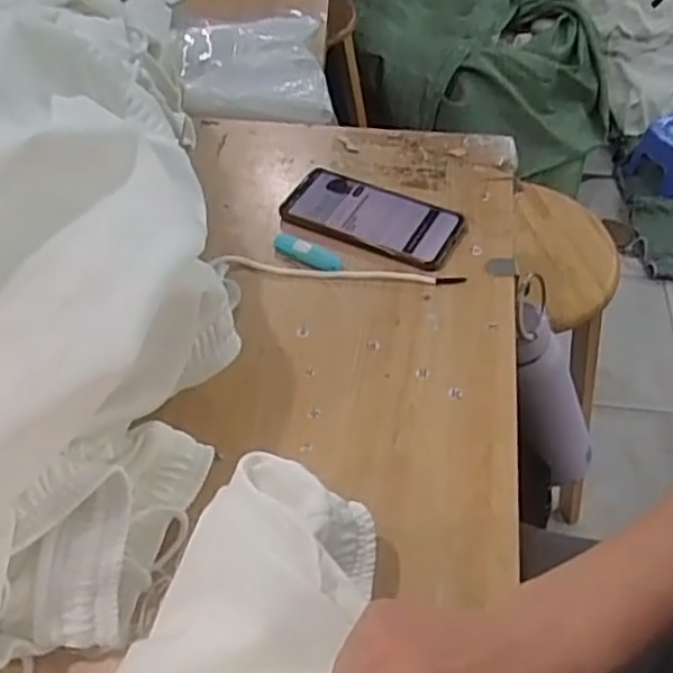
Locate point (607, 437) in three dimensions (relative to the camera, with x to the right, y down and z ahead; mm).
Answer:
(500, 187, 1386)

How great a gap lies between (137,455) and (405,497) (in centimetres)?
18.3

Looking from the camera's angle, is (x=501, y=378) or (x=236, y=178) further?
(x=236, y=178)

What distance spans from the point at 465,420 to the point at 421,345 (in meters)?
0.076

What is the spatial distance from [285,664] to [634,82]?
6.383 feet

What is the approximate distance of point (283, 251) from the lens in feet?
2.245

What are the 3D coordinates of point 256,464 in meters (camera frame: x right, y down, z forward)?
(-0.047, 0.076, 0.453)

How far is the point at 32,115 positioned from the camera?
1.555 ft

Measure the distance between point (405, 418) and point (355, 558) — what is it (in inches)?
5.58

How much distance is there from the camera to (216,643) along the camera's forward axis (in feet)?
1.346

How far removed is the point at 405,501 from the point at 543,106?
4.600ft

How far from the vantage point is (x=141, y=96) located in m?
0.580

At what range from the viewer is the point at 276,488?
450 mm

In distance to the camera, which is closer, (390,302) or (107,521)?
(107,521)

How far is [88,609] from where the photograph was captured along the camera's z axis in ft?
1.474

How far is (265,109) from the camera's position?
0.845 metres

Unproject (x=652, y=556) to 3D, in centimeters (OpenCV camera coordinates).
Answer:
(13.5, 9.4, 32.3)

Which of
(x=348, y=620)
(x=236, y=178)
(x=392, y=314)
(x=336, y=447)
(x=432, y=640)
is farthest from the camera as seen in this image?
(x=236, y=178)

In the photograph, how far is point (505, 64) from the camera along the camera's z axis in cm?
162.4

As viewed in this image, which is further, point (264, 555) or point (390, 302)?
point (390, 302)

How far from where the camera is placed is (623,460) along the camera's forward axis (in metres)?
1.342

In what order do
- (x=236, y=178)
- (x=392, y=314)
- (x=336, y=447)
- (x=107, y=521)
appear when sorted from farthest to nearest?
(x=236, y=178)
(x=392, y=314)
(x=336, y=447)
(x=107, y=521)

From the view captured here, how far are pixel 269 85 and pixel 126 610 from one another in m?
0.606
